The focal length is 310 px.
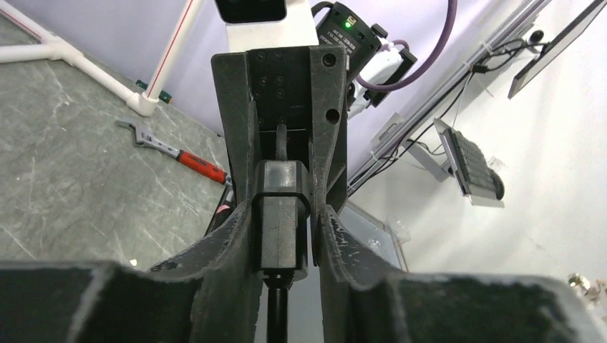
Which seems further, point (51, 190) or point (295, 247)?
point (51, 190)

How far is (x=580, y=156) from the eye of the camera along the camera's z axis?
103.0 centimetres

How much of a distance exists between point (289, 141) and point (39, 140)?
0.46 m

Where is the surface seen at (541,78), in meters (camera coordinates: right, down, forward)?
(0.681, -0.270, 0.871)

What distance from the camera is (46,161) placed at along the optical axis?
17.24 inches

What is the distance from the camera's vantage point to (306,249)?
0.396 ft

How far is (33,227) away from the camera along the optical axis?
1.208 ft

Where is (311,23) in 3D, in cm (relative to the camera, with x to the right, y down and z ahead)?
(0.6, -9.6, 19.7)

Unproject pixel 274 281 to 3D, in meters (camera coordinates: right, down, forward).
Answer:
(-0.010, 0.040, 0.114)

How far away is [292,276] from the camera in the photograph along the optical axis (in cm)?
11.5

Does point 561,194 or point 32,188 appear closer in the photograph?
point 32,188

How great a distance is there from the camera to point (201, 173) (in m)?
0.63

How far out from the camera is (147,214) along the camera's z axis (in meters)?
0.48

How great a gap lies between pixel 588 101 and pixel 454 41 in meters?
0.53

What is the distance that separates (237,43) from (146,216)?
1.235ft

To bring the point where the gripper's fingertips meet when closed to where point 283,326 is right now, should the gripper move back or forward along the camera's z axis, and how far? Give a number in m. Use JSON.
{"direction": "back", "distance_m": 0.037}

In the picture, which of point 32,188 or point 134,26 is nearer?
point 32,188

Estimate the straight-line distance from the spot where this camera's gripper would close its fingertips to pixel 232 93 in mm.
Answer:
79

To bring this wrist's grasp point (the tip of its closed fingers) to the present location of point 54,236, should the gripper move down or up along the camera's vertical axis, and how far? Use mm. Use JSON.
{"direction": "down", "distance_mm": 60}

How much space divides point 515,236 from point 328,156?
1.45 metres

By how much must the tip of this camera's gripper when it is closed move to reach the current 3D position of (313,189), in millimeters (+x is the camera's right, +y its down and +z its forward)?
(11, -9, 6)

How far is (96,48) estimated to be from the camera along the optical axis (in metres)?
0.74

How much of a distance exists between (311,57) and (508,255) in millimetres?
1550

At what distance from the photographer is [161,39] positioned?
0.72m

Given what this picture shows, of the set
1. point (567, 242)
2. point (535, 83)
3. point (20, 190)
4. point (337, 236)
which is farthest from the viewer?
point (567, 242)

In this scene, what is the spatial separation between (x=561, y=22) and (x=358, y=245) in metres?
0.92

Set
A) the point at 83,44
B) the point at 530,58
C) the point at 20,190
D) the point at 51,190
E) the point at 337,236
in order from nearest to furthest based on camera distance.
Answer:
the point at 337,236, the point at 20,190, the point at 51,190, the point at 530,58, the point at 83,44
